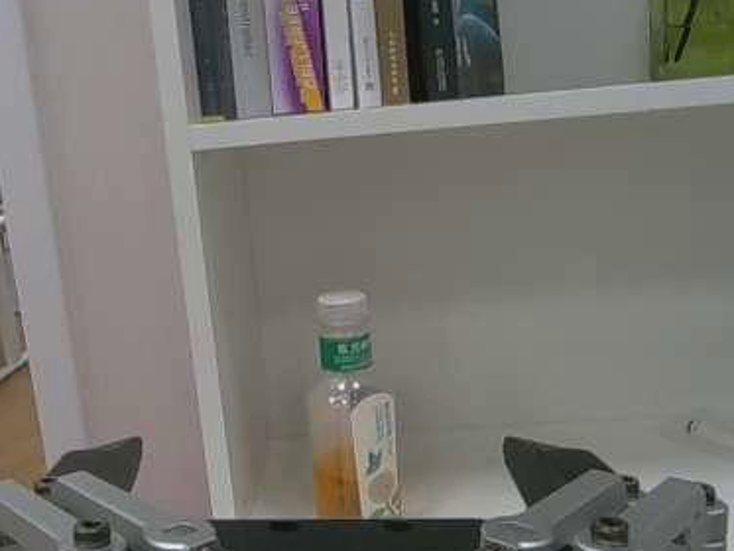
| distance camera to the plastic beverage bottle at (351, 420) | 0.59 m |
